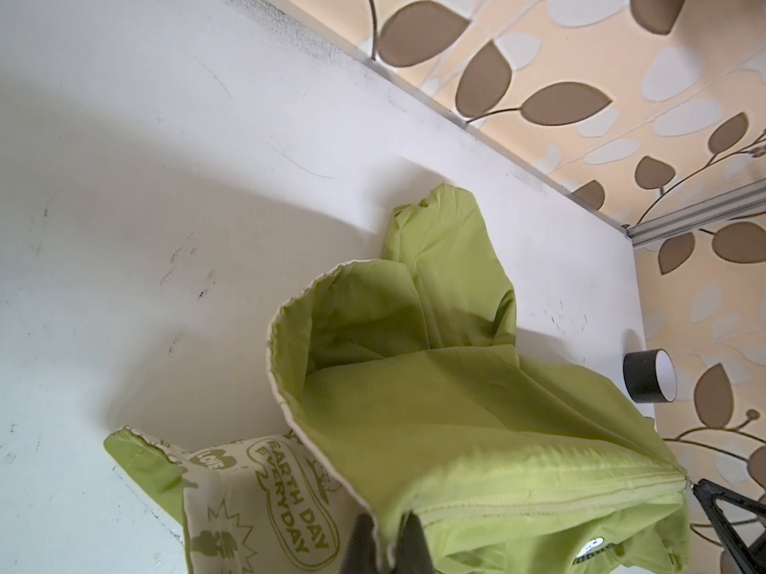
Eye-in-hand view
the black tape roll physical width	9.1 centimetres
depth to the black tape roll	60.8 centimetres
